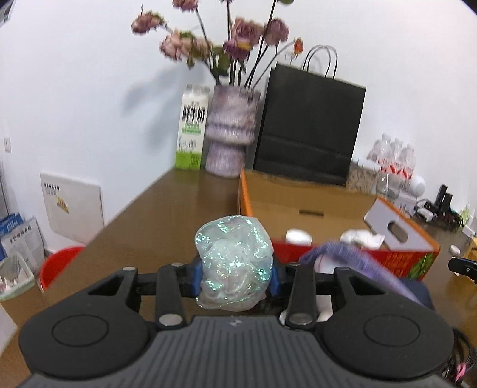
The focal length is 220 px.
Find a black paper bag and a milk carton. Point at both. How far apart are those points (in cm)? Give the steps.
Black paper bag: pixel (309, 125), depth ≈ 53.6 cm
Milk carton: pixel (192, 134), depth ≈ 58.2 cm
Gap across the image ≈ 31.2 cm
Depth gap = 58.2 - 53.6 = 4.6 cm
Distance = √(gap across the image² + depth gap²) = √(31.2² + 4.6²) = 31.5 cm
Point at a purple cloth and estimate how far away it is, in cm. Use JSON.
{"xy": [354, 262], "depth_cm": 14.9}
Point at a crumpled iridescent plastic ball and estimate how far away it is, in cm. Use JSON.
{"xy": [234, 264], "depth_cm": 12.6}
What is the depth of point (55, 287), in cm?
17.4
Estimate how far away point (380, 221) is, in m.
0.42
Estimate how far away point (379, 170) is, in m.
0.56
